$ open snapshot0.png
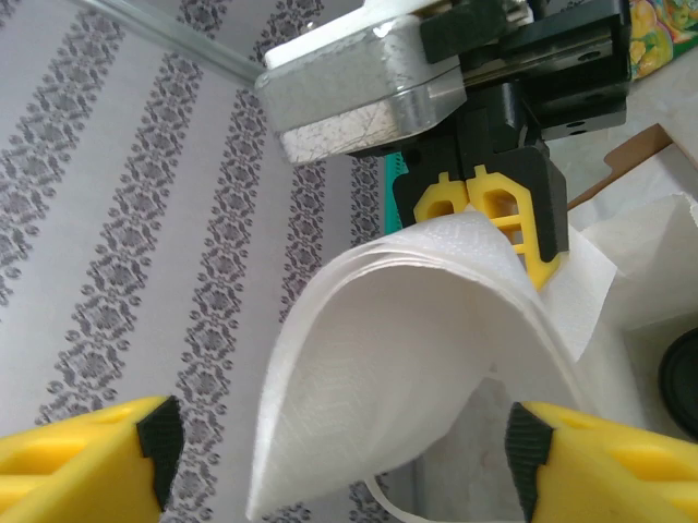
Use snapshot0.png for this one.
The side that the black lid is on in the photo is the right.
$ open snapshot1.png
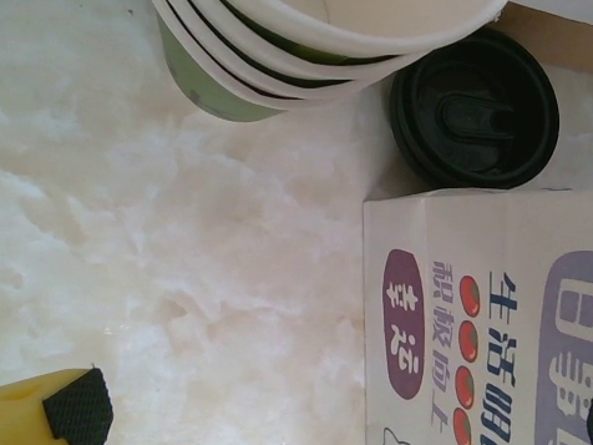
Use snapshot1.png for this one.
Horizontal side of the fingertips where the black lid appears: right
